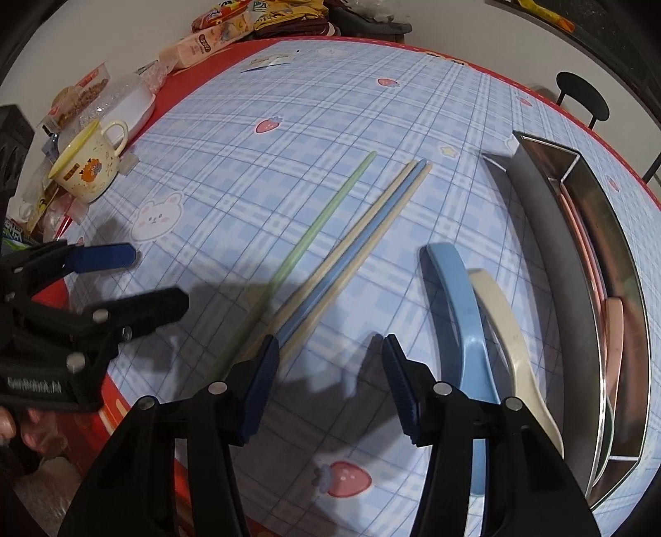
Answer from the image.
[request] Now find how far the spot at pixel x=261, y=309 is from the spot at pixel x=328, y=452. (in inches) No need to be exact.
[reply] 4
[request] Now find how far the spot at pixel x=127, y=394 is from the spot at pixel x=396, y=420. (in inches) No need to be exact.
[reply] 7
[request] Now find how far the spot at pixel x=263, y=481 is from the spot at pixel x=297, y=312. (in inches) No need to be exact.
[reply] 4
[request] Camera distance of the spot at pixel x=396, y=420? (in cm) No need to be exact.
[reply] 11
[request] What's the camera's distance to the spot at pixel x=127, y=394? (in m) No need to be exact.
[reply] 0.13
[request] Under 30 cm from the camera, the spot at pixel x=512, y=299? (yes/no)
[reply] Yes.
